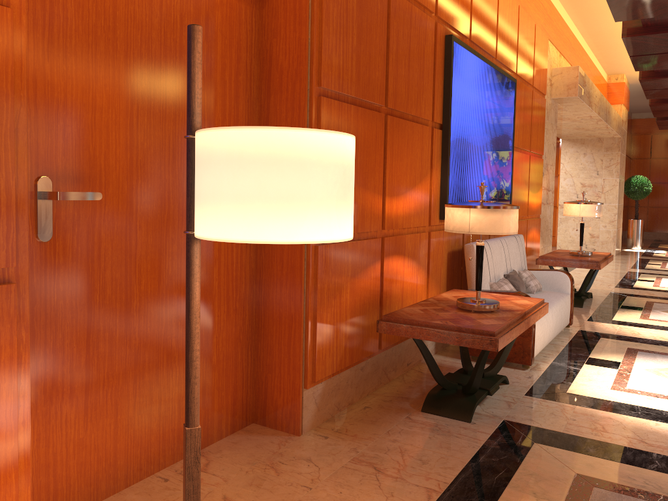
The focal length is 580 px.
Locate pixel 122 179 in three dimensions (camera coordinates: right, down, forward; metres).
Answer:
(-0.90, -0.21, 2.47)

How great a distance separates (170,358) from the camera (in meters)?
2.75

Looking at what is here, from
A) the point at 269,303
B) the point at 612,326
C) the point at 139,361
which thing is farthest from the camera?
the point at 612,326

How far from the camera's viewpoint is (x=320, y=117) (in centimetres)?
309

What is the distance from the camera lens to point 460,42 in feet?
15.3

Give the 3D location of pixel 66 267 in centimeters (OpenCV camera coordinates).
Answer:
(-105, 16, 226)

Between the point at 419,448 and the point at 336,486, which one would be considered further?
the point at 419,448

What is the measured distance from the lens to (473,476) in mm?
2739

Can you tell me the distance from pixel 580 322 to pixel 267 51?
4680 millimetres

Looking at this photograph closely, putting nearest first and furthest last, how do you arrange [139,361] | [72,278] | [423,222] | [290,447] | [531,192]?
[72,278] < [139,361] < [290,447] < [423,222] < [531,192]

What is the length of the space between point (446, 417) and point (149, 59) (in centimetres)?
256

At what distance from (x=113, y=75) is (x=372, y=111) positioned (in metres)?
1.64

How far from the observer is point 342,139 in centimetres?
101

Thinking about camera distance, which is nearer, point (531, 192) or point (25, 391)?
point (25, 391)

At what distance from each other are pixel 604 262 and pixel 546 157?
6.31 ft

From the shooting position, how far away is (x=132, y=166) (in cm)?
251

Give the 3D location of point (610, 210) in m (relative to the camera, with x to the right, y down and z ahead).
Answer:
(6.45, -0.40, 13.47)

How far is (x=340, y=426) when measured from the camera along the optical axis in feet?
10.8

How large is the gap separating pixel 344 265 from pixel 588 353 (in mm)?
2786

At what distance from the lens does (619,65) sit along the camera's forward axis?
12.4m

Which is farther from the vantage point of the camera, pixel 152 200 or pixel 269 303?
pixel 269 303

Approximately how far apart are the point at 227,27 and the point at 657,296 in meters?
7.30

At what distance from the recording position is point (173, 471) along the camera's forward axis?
2.72 m
